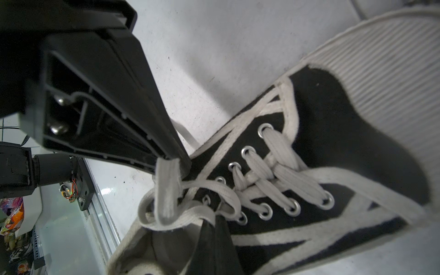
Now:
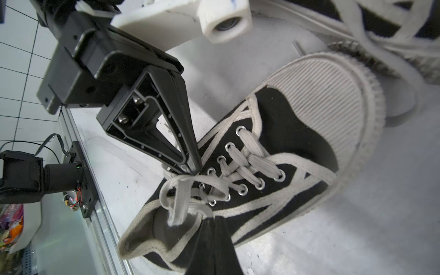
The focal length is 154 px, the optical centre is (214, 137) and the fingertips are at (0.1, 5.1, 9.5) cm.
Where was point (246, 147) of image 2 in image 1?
[272, 154]
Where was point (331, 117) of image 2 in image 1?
[426, 119]
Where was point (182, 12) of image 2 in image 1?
out of view
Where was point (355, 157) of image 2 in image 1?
out of view
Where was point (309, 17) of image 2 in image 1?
out of view
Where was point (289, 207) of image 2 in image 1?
[337, 247]
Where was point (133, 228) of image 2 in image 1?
[126, 245]
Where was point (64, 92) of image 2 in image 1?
out of view
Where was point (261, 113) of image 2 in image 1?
[298, 107]
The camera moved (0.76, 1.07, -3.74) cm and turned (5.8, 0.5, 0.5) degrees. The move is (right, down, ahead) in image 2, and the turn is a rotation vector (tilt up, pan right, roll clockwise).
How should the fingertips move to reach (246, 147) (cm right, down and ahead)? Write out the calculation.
Same point in image 1: (272, 154)
Lens distortion: small
Corrected for the turn = (272, 154) rotated by (-5.8, -0.5, -0.5) degrees = (272, 169)
Parallax in x = 272 - 246 = 26 px
Pixels from centre = 272 - 214 = 58 px
Depth = (focal length × move right - pixels from centre × move ahead) / parallax = (154 × 0.76 - 58 × (-3.74)) / 26 = (117.04 - (-216.92)) / 26 = 333.96 / 26 = 12.8 cm
Right of the camera = (x - centre x) × depth / focal length = (246 - 214) × 12.8 / 154 = 2.7 cm
Down from the camera = (y - centre y) × depth / focal length = (147 - 137) × 12.8 / 154 = 0.8 cm
Offset = (right, down, depth) - fingertips = (2.7, 0.8, 12.8) - (0.1, 5.1, 9.5) = (2.6, -4.3, 3.3) cm
Between the fingers? no
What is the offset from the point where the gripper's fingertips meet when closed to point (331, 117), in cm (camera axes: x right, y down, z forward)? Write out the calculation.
Same point in image 1: (426, 119)
Lens distortion: small
Corrected for the turn = (426, 119) rotated by (-5.8, -0.5, -0.5) degrees = (421, 133)
Parallax in x = 421 - 331 = 90 px
Pixels from centre = 421 - 214 = 207 px
Depth = (focal length × move right - pixels from centre × move ahead) / parallax = (154 × 0.76 - 207 × (-3.74)) / 90 = (117.04 - (-774.18)) / 90 = 891.22 / 90 = 9.9 cm
Right of the camera = (x - centre x) × depth / focal length = (331 - 214) × 9.9 / 154 = 7.5 cm
Down from the camera = (y - centre y) × depth / focal length = (117 - 137) × 9.9 / 154 = -1.3 cm
Offset = (right, down, depth) - fingertips = (7.5, -1.3, 9.9) - (0.1, 5.1, 9.5) = (7.4, -6.4, 0.4) cm
Between the fingers? no
